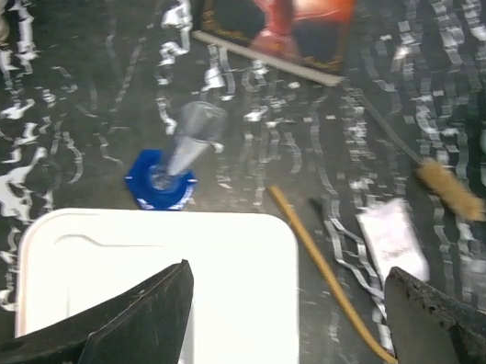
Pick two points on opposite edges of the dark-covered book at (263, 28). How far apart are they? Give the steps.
Actual size ≈ 14.2 cm
Opposite edges: (201, 18), (346, 43)
Size in the image = √((346 - 201)² + (43 - 18)²) = 147 px
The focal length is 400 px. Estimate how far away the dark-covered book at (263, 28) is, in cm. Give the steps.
Distance = focal length × actual size / size in the image = 400 × 14.2 / 147 = 38.6 cm
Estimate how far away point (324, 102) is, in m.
0.405
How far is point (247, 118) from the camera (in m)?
0.369
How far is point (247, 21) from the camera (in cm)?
36.7
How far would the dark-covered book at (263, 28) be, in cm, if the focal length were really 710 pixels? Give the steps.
Distance = focal length × actual size / size in the image = 710 × 14.2 / 147 = 68.6 cm
